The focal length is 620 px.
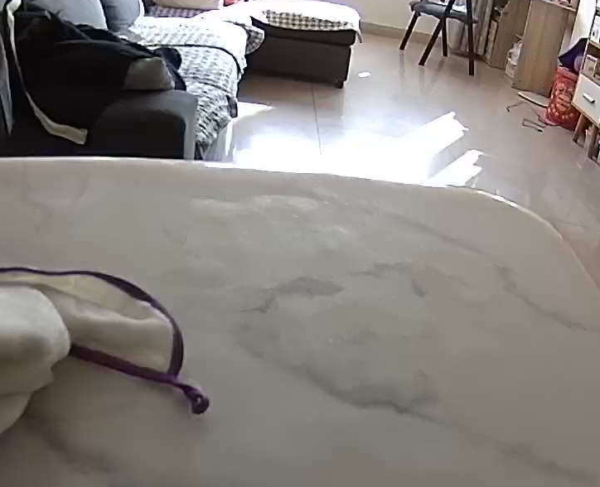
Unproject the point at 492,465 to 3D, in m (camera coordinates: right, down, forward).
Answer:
(0.089, 0.096, 0.257)

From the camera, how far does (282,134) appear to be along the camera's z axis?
2.641 m

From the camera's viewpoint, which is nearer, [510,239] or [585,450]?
[585,450]

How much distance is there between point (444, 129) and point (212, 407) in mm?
2961

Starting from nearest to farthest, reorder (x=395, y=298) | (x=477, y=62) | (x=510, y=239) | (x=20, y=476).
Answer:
1. (x=20, y=476)
2. (x=395, y=298)
3. (x=510, y=239)
4. (x=477, y=62)

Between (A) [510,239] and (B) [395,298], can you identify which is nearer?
(B) [395,298]

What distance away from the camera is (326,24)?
3.148 meters

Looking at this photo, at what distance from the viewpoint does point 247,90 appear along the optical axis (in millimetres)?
3073

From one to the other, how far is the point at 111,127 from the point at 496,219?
870 mm

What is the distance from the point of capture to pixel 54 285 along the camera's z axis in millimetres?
282

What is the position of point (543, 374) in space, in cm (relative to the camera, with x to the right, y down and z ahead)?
(13.6, 6.7, 31.7)

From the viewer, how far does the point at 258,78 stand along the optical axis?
3.257 metres

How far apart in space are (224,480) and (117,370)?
3.15 inches

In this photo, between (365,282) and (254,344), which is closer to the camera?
(254,344)

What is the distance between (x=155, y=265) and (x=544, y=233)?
0.977ft

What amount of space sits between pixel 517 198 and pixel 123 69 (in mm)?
1781

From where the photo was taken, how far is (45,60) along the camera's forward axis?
1.169 metres

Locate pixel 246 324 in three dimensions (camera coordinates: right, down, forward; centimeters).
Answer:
(-2.8, 4.2, 32.0)

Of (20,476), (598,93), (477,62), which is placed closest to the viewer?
(20,476)

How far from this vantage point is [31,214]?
1.288 feet

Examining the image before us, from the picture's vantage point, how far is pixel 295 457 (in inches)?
9.73

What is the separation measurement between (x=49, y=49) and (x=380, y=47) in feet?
11.740

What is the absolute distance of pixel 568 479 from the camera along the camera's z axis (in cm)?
25.5
